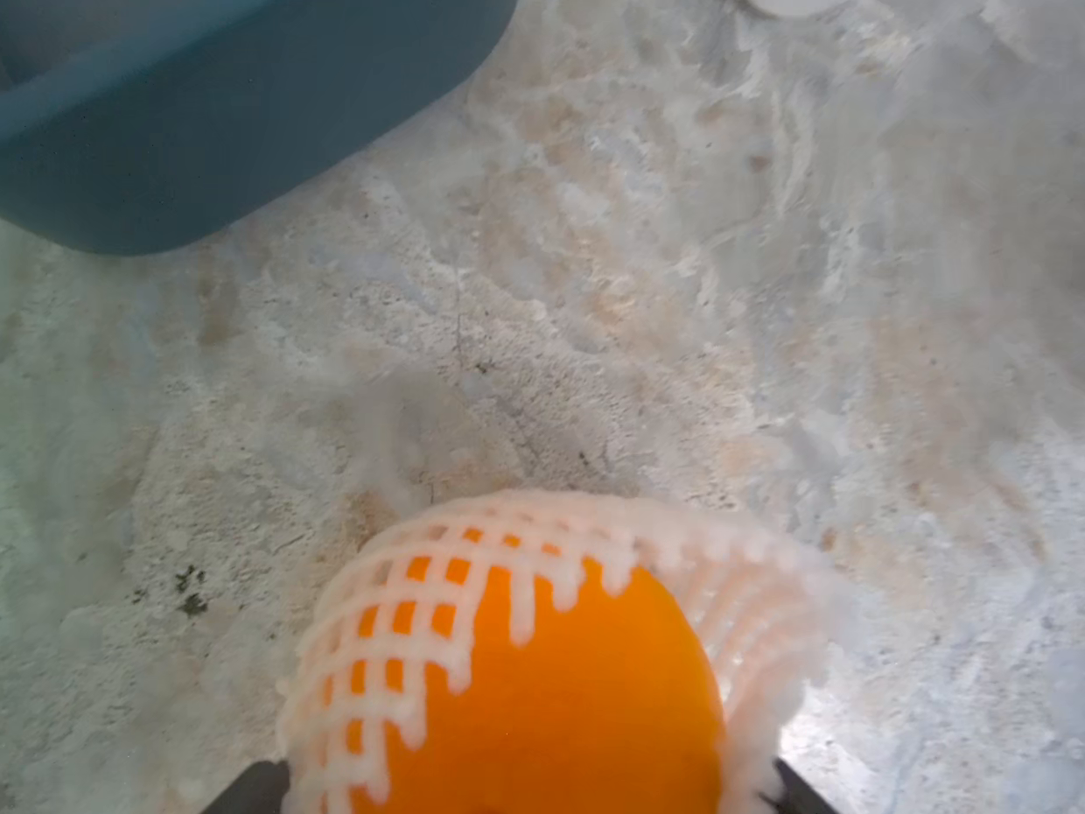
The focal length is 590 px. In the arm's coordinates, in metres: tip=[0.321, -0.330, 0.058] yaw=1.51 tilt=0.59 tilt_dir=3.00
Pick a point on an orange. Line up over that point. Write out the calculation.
Orange: pixel (545, 740)
Spot straight below the gripper: (522, 771)
Offset right in the picture ≈ 0.003 m
Offset up in the picture ≈ 0.008 m
Picture right, in the arm's axes = (cos(yaw), sin(yaw)) = (cos(1.51), sin(1.51)) = (0.061, 0.998)
Picture up, in the arm's axes = (-sin(yaw), cos(yaw)) = (-0.998, 0.061)
Move = offset right × picture right + offset up × picture up = 0.003 × (0.061, 0.998) + 0.008 × (-0.998, 0.061) = (-0.008, 0.003) m
New position = tip + move = (0.321, -0.330) + (-0.008, 0.003) = (0.313, -0.327) m
Length of the move = √((-0.008)² + 0.003²) = 0.009 m
Lined up already (within 0.02 m)? 0.009 < 0.02, so yes
